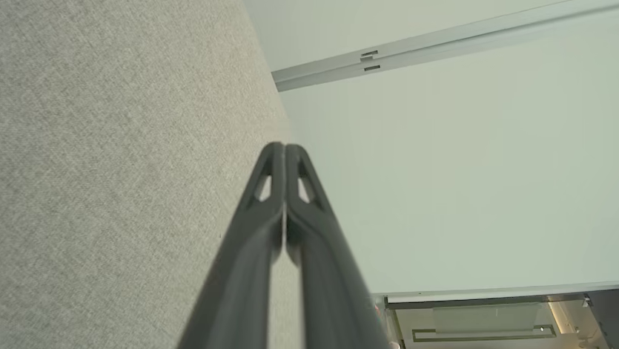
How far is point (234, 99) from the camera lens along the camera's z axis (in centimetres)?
26.6

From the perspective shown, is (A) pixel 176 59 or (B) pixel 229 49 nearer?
(A) pixel 176 59

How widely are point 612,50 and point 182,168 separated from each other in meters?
0.81

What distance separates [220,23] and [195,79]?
0.07 metres

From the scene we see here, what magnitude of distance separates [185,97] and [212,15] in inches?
3.09

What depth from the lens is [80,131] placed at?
14.0 centimetres

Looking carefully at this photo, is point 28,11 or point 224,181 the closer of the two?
point 28,11

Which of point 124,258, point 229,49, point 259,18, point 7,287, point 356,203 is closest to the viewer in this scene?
point 7,287

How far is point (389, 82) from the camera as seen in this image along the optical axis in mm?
741

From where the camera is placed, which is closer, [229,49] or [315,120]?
[229,49]

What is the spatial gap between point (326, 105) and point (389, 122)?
144 millimetres

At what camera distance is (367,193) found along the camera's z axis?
95.5 centimetres

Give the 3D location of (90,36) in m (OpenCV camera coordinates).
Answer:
(-0.097, -0.061, 0.144)

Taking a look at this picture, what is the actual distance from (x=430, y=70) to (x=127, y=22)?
2.208ft

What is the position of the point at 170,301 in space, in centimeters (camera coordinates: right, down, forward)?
(-7.4, 6.8, 19.0)

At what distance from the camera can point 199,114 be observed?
220 mm

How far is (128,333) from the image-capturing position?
0.17 meters

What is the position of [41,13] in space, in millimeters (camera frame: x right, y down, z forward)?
(-105, -63, 123)

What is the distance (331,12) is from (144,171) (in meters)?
0.59

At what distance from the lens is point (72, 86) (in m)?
0.14

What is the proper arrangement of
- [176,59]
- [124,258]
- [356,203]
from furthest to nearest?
[356,203]
[176,59]
[124,258]

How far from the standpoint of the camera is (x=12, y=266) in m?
0.12

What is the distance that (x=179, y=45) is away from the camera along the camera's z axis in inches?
8.08
